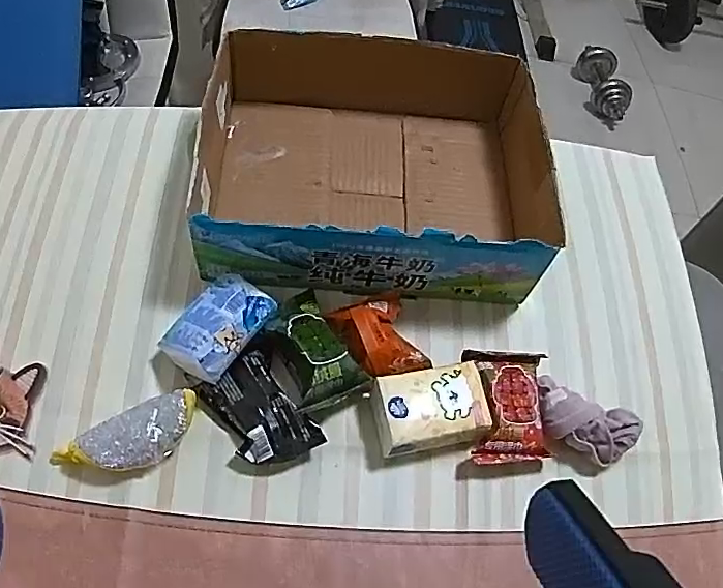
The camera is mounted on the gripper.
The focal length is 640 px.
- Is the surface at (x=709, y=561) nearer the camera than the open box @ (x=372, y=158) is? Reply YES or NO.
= YES
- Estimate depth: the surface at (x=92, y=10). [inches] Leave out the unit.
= 41.8
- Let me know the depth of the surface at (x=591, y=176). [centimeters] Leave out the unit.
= 74.9
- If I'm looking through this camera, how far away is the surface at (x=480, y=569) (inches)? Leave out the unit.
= 20.4
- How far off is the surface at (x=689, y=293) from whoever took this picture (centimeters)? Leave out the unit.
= 68.9
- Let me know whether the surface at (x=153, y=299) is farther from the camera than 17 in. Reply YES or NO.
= YES
